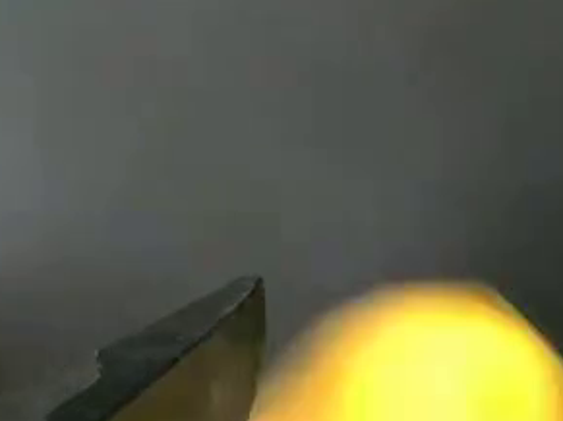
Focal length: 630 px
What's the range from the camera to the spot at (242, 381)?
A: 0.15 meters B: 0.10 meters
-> B
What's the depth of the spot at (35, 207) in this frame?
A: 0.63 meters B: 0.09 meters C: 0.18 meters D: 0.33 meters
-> C
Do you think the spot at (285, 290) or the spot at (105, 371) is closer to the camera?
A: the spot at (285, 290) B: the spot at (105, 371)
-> B
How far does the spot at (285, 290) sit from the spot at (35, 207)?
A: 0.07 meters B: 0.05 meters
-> A
